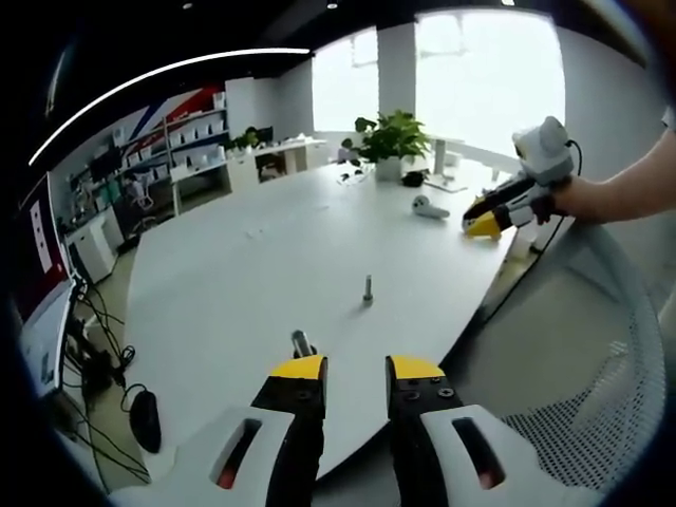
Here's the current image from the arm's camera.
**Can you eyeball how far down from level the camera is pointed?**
Around 34 deg.

